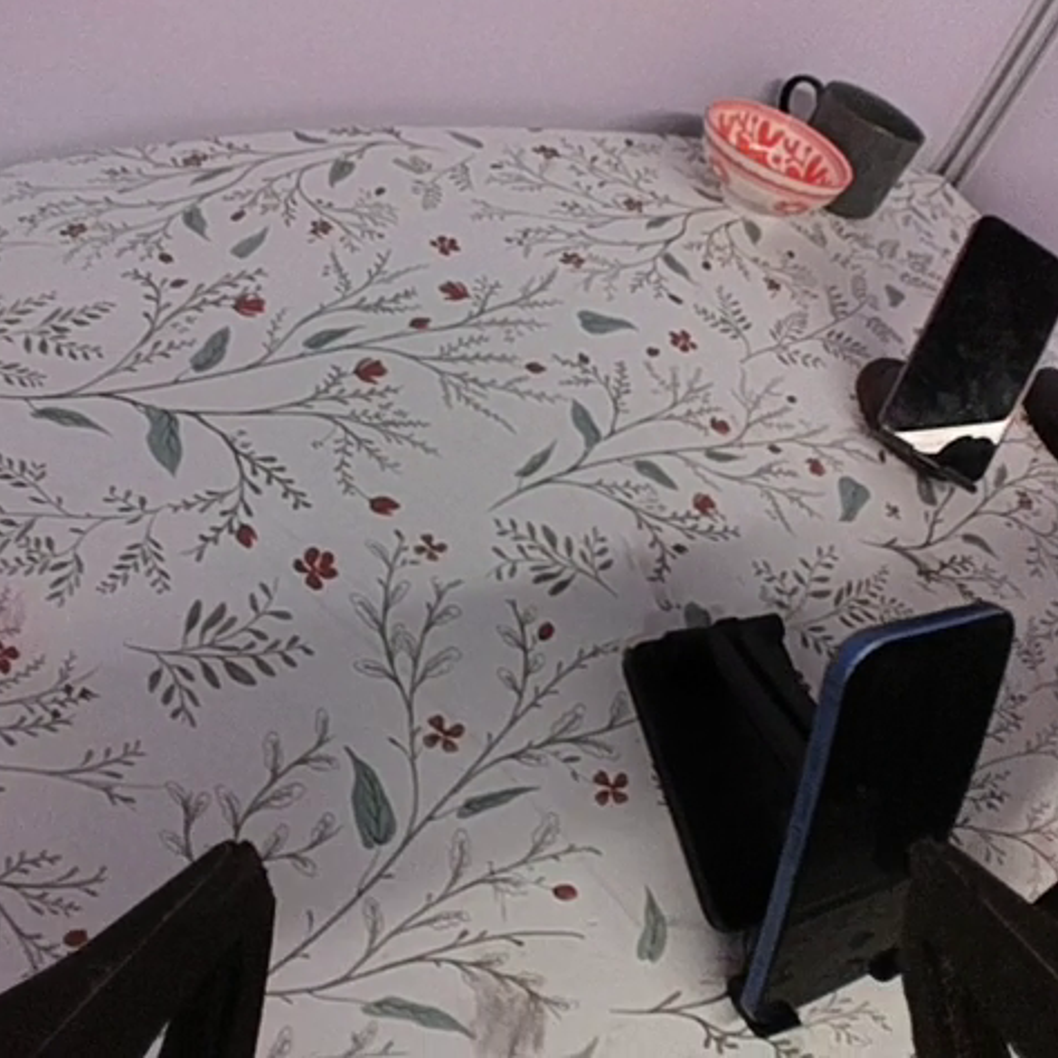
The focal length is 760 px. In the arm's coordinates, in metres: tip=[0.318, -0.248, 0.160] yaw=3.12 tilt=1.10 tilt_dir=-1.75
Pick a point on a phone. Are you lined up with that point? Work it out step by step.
Phone: at (949, 410)
Where the gripper would land if lowered vertically: (440, 947)
Offset right in the picture ~ 0.242 m
Offset up in the picture ~ 0.258 m
Picture right, in the arm's axes = (cos(yaw), sin(yaw)) = (cos(3.12), sin(3.12)) = (-1.000, 0.022)
Picture up, in the arm's axes = (-sin(yaw), cos(yaw)) = (-0.022, -1.000)
Move = offset right * picture right + offset up * picture up = 0.242 * (-1.000, 0.022) + 0.258 * (-0.022, -1.000) = (-0.248, -0.253) m
Target = tip + move = (0.318, -0.248) + (-0.248, -0.253) = (0.070, -0.501) m
Distance to move = sqrt((-0.248)**2 + (-0.253)**2) = 0.354 m
Lined up (within 0.02 m)? 0.354 >= 0.02, so no
